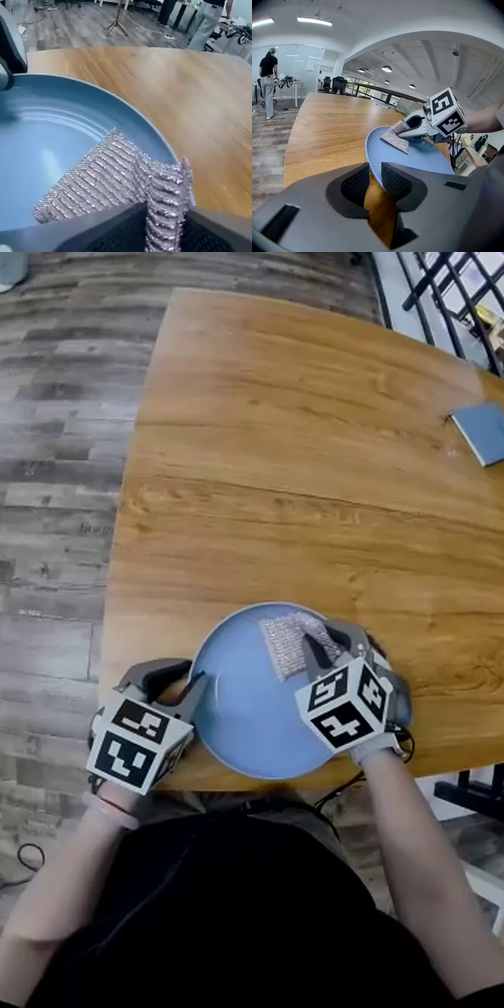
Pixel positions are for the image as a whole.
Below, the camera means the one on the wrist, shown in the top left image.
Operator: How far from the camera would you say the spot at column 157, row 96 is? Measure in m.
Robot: roughly 0.226 m
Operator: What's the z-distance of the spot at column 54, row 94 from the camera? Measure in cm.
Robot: roughly 16.4 cm
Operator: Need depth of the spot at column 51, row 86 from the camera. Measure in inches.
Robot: roughly 6.4 in
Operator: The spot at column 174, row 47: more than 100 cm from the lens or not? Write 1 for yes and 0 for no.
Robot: 1
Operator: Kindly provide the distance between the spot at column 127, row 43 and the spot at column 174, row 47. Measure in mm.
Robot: roughly 926 mm
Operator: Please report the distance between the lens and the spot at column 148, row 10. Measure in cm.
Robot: roughly 403.7 cm
